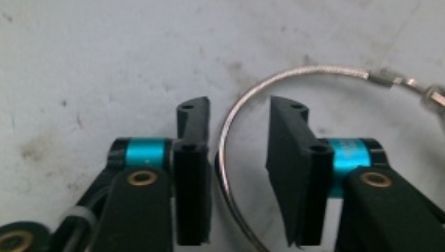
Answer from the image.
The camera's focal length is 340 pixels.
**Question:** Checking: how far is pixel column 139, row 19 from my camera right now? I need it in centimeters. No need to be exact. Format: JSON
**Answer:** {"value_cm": 14}

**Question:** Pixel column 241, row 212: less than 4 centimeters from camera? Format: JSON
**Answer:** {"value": false}

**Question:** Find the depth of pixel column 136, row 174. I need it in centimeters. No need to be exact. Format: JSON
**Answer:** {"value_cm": 7}

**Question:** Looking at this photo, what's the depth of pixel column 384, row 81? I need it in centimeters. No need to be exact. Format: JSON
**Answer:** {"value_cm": 14}

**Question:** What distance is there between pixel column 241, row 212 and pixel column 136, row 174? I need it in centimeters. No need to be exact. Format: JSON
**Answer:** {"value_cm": 5}

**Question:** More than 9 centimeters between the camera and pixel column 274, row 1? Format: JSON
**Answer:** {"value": true}

